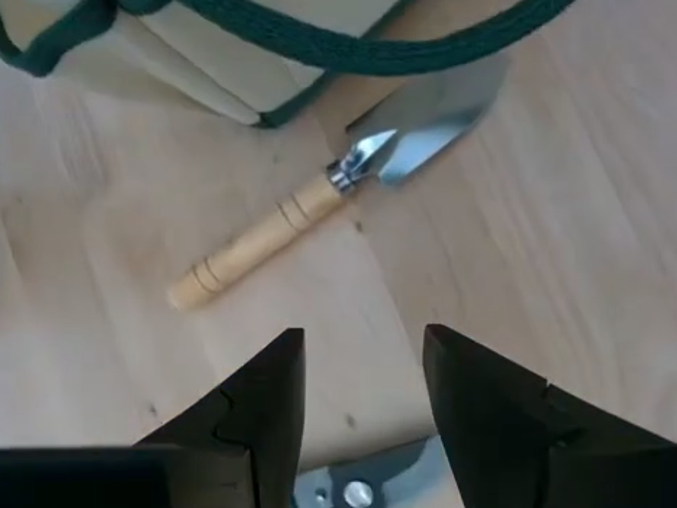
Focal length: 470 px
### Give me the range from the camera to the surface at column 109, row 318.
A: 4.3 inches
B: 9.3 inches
B

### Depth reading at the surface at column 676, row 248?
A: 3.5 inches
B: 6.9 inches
B

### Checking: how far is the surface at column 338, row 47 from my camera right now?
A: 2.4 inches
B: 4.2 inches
B

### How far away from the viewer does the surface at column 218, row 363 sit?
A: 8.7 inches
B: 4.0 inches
A

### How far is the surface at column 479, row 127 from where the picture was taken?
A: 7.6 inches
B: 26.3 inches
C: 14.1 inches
A

